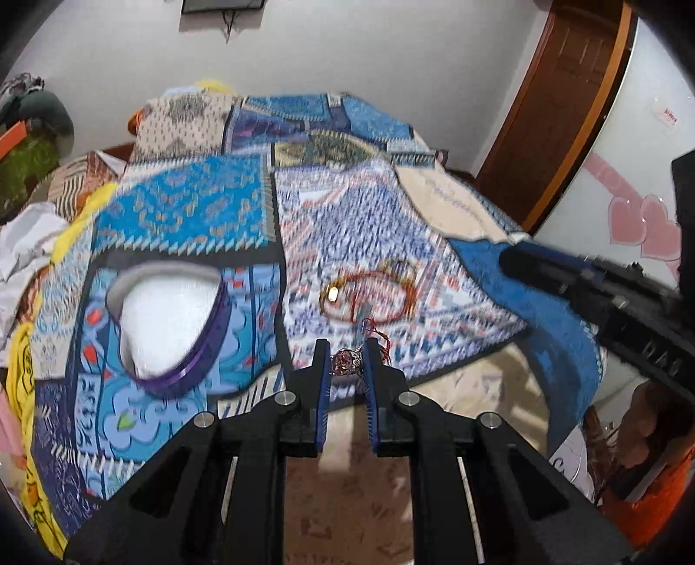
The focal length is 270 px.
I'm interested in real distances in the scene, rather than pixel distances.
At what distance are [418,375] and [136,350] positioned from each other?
0.18 m

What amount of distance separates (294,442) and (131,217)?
0.939 feet

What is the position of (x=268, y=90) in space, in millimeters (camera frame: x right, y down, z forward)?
(-431, -1016, 1121)

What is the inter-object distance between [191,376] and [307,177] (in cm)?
27.6

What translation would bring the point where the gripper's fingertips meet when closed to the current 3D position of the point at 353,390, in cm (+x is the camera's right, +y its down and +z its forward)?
(0.3, 2.2, 0.0)

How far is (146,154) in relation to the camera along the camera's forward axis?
0.40 m

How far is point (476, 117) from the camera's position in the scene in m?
1.62

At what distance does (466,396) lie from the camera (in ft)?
0.42

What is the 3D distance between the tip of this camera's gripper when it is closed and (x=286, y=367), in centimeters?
3.8

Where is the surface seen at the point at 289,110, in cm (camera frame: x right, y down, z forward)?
(-17.0, -48.7, 64.3)

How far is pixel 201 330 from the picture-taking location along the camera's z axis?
14.7 centimetres

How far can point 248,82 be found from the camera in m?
1.04

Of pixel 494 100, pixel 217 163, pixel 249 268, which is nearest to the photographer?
pixel 249 268

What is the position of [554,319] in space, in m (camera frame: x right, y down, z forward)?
(0.182, 0.034, 0.182)

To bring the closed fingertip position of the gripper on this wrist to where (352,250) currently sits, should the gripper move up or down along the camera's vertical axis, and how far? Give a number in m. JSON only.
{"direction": "up", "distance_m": 0.059}

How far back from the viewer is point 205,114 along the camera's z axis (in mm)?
457

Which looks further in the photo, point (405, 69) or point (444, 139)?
point (444, 139)

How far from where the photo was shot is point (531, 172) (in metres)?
1.46

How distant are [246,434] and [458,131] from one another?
2213mm

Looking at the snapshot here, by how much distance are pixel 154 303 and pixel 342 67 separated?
154.1cm

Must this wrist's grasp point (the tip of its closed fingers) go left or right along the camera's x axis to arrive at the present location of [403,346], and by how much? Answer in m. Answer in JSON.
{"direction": "right", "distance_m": 0.034}

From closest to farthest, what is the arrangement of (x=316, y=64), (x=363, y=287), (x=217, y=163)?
1. (x=363, y=287)
2. (x=217, y=163)
3. (x=316, y=64)

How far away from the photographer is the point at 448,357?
152 mm

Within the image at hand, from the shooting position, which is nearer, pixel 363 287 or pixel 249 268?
pixel 363 287

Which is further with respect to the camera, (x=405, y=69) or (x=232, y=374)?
(x=405, y=69)

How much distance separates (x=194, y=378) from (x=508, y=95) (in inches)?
97.14

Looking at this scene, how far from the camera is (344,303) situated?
181mm
